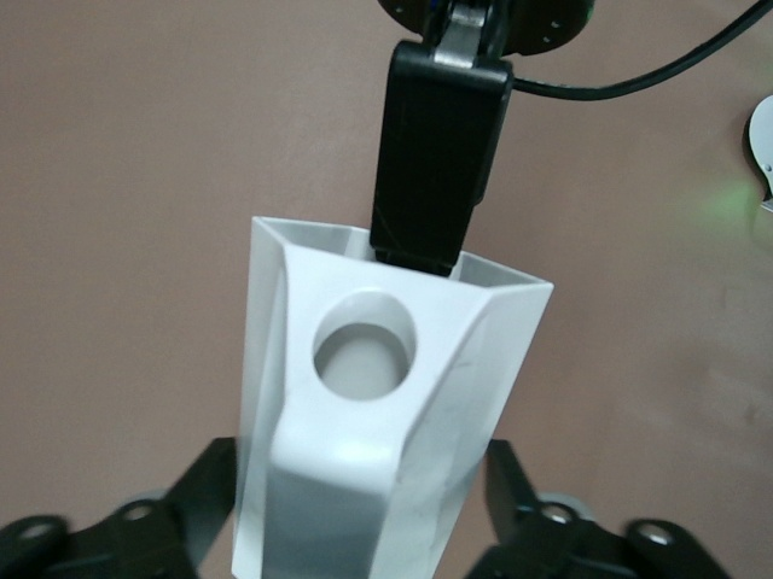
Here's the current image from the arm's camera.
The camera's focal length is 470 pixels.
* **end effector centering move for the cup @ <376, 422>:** 0.008 m to the right, 0.041 m up.
